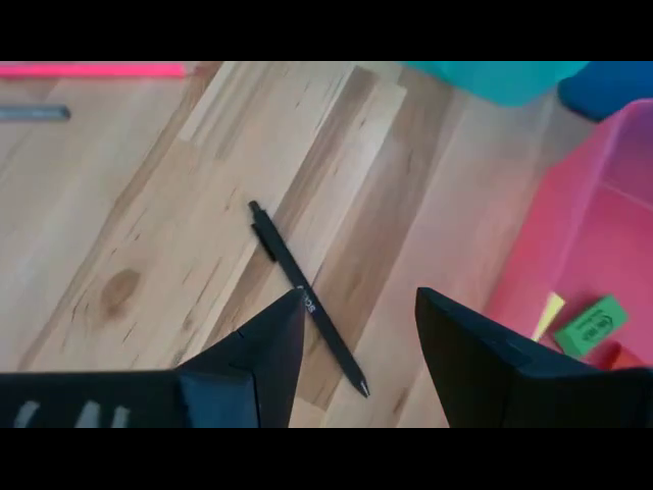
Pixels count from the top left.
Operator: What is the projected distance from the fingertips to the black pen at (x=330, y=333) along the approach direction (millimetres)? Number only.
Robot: 82
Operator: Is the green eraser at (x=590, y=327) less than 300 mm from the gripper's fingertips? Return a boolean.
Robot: true
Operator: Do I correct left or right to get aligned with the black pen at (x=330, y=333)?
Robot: left
